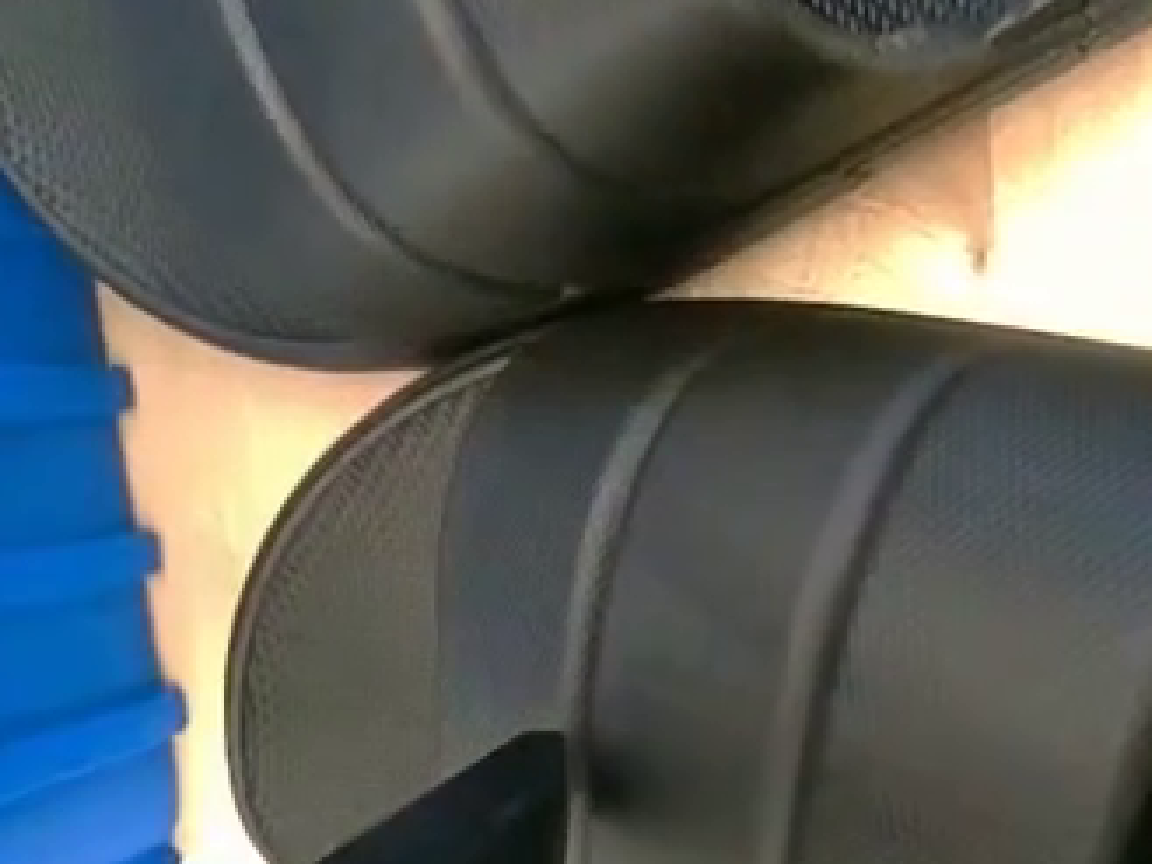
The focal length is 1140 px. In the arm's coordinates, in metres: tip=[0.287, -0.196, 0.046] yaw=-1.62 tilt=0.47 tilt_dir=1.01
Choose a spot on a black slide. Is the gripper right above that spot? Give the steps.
Black slide: pixel (372, 148)
Going straight down, the gripper lands at: (787, 789)
Error right in the picture ~ -0.042 m
Error up in the picture ~ 0.063 m
Picture right, in the arm's axes = (cos(yaw), sin(yaw)) = (cos(-1.62), sin(-1.62)) = (-0.049, -0.999)
Picture up, in the arm's axes = (-sin(yaw), cos(yaw)) = (0.999, -0.049)
Move = error right * picture right + error up * picture up = -0.042 * (-0.049, -0.999) + 0.063 * (0.999, -0.049) = (0.065, 0.039) m
New position = tip + move = (0.287, -0.196) + (0.065, 0.039) = (0.352, -0.157) m
Length of the move = sqrt(0.065**2 + 0.039**2) = 0.076 m
Lined up (within 0.02 m)? 0.076 >= 0.02, so no
